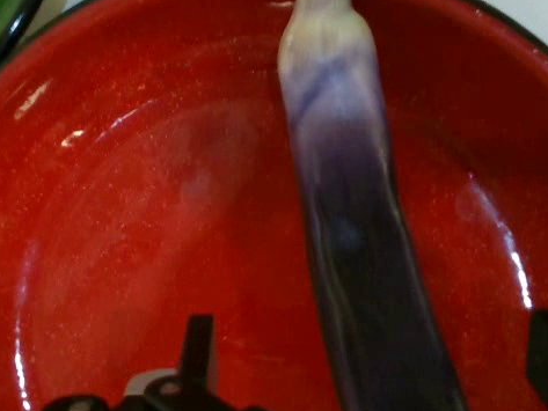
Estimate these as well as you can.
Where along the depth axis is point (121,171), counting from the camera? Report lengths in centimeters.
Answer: Approximately 25.2 cm.
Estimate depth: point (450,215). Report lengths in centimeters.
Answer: Approximately 24.4 cm.
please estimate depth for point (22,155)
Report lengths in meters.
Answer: Approximately 0.241 m.
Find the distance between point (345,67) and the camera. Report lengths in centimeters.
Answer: Approximately 20.7 cm.
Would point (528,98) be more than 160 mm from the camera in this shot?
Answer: Yes.
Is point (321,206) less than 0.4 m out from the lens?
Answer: Yes.
